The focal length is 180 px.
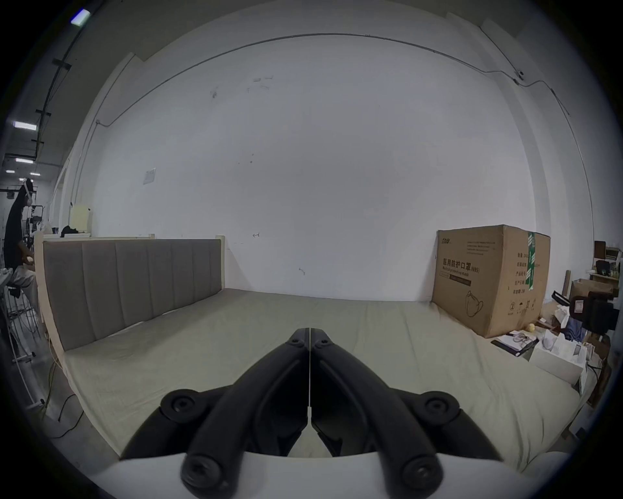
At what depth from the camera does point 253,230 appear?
1.24 meters

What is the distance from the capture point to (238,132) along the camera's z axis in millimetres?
1224

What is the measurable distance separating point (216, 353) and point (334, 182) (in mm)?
1130

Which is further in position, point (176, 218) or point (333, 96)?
point (176, 218)

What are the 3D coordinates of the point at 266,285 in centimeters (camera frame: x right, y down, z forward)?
(-31.6, 24.3, 124.7)

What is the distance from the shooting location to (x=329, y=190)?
1.17 metres

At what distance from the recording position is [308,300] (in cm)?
113.4

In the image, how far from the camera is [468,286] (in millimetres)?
717

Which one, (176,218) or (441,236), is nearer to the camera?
(441,236)

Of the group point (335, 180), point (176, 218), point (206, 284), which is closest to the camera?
point (206, 284)

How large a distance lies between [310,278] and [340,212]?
0.48 m

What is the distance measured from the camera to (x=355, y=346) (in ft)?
1.93

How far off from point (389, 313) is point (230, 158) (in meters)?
1.54

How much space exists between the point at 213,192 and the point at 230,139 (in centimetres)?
46.6

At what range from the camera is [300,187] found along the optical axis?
3.909ft

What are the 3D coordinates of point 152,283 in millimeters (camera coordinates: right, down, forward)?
(-718, 148, 618)

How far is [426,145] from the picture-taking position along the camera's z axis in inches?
41.94

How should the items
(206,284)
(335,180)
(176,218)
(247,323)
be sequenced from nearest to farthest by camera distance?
(247,323)
(206,284)
(335,180)
(176,218)

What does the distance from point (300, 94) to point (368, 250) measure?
53.61 inches

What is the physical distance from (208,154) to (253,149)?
43.4 centimetres

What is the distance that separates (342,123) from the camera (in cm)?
113.4

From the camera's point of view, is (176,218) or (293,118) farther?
(176,218)

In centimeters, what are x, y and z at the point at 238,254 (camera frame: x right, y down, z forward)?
(-52.7, 2.8, 126.2)
